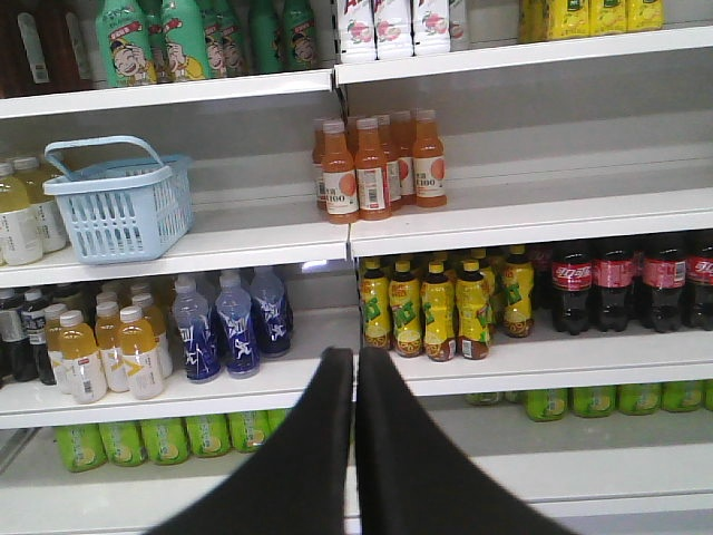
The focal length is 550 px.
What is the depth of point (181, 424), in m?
1.280
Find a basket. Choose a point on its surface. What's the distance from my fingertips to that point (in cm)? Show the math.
Where the fingertips would meet: pixel (354, 388), depth ≈ 12.0 cm
Basket: pixel (121, 200), depth ≈ 93.2 cm
Forward = object depth - fingertip depth = 93.2 - 12.0 = 81.2 cm
Right of the fingertips ≈ -38.9 cm
Down from the fingertips ≈ -11.5 cm
Distance = √(forward² + right² + down²) = √(81.2² + (-38.9)² + (-11.5)²) = 90.8 cm
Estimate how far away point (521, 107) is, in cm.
124.4
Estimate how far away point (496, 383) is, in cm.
106.0
